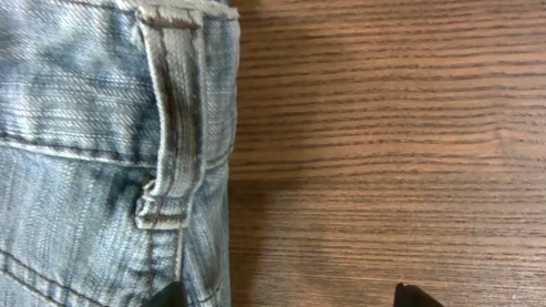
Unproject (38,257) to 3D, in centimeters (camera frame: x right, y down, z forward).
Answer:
(-8.7, 3.9, 13.8)

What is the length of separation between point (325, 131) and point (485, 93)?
5.4cm

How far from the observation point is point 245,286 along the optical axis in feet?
0.459

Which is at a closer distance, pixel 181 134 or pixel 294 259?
pixel 181 134

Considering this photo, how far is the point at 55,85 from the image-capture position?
12.2cm

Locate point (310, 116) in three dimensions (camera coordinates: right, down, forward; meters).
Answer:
(0.013, -0.013, 0.125)

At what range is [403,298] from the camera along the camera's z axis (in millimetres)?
85

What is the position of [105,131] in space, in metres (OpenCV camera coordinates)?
(-0.054, -0.007, 0.120)

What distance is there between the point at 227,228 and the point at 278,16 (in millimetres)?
77

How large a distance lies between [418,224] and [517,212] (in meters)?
0.034

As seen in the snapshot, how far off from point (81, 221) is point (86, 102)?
0.042 m

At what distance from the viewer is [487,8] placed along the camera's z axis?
110 mm

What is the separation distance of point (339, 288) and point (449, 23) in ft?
0.330

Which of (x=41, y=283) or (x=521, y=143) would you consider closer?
(x=521, y=143)

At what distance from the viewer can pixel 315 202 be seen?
0.426 ft

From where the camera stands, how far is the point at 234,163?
133 mm

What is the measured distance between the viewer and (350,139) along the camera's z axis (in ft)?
0.407

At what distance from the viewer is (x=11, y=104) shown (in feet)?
0.420

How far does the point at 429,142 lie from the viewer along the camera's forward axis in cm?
12.0

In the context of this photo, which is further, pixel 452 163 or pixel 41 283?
pixel 41 283

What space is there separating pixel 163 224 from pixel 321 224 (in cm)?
5.5
